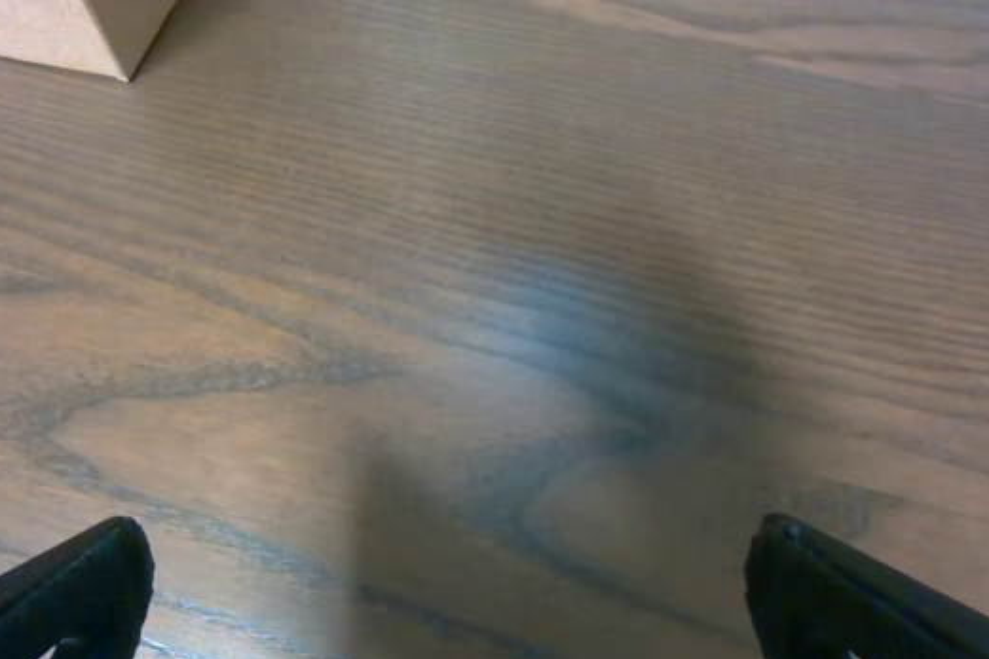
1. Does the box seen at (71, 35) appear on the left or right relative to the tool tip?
Going by the photo, left.
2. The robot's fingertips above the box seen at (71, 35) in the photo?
No.
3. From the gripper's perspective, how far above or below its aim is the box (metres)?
Target offset 0.080 m up.
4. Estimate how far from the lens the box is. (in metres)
Looks like 0.221 m.
